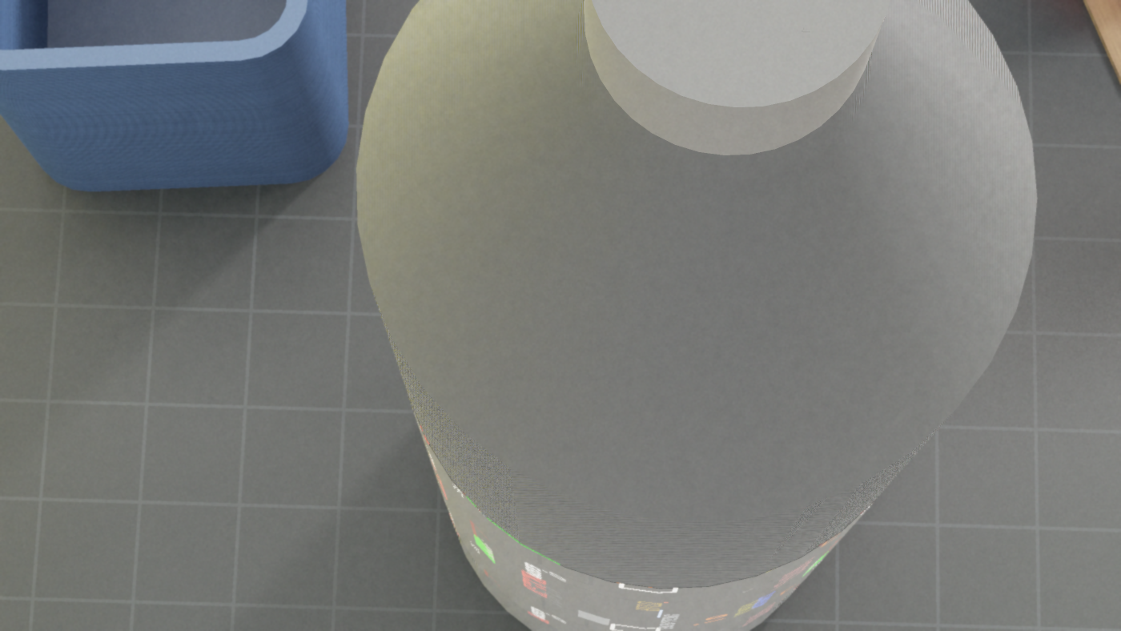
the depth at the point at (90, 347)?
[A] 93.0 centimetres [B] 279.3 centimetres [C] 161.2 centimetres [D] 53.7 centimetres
D
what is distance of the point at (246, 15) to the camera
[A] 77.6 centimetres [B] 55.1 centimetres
B
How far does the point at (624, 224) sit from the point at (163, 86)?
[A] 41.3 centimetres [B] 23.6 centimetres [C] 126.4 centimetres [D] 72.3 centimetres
B
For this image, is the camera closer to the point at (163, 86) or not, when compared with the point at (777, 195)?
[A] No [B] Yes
A
